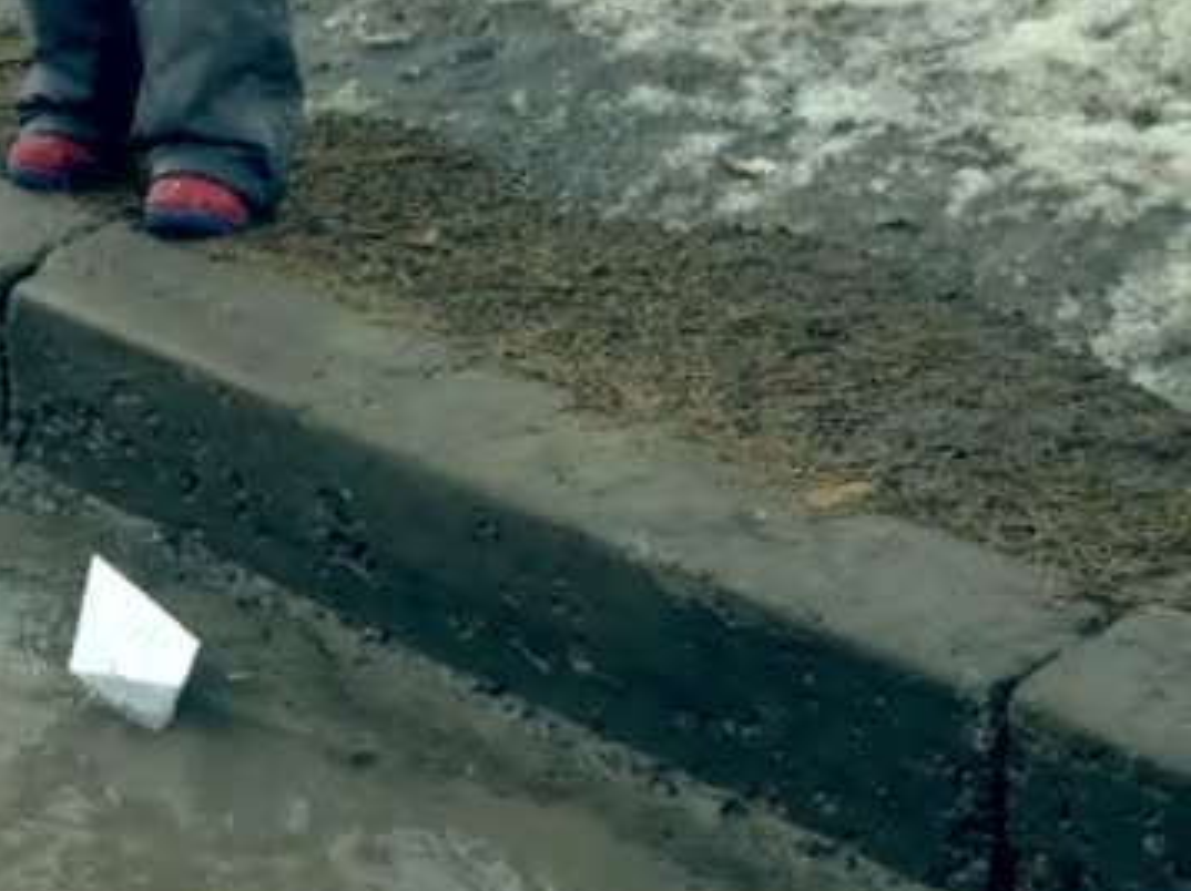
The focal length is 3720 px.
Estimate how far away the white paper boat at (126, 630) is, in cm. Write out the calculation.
Opposite edges: (95, 553), (160, 729)
Real size ≈ 19.4 cm
Apparent size = sqrt((160 - 95)^2 + (729 - 553)^2) = 188 px
Distance = focal length * real size / apparent size = 3720 * 19.4 / 188 = 383.9 cm
